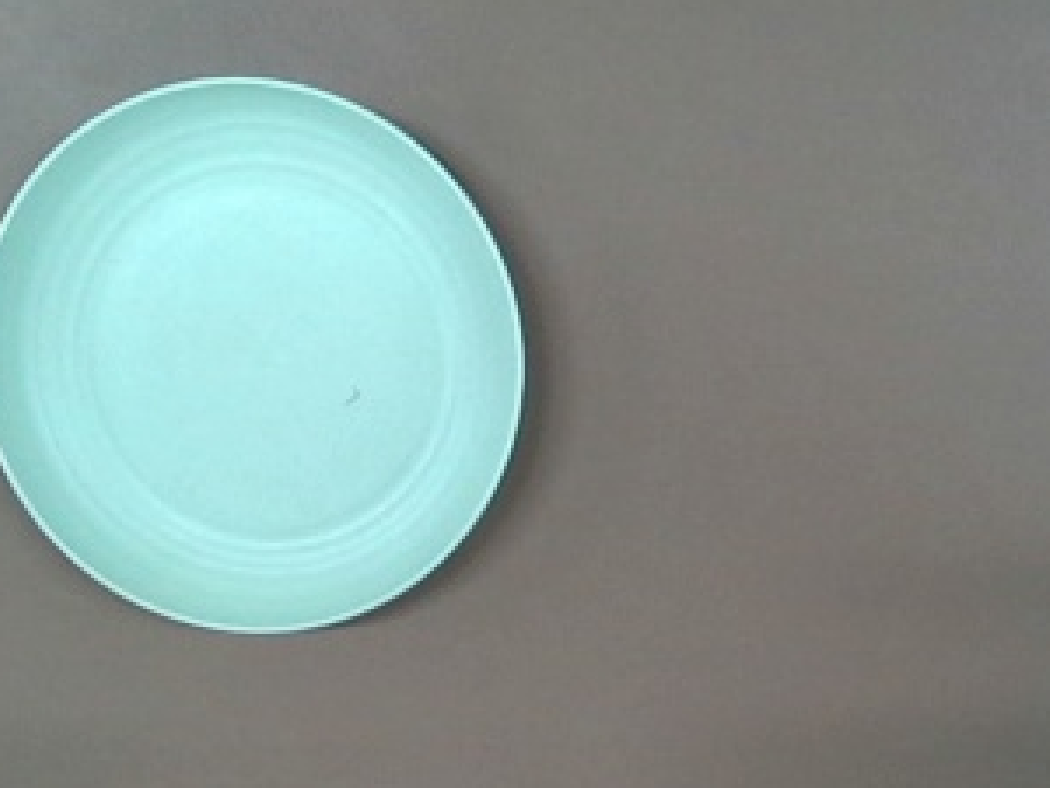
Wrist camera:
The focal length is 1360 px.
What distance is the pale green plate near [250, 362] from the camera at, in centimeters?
About 57.2 centimeters

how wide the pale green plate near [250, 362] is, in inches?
About 8.9 inches

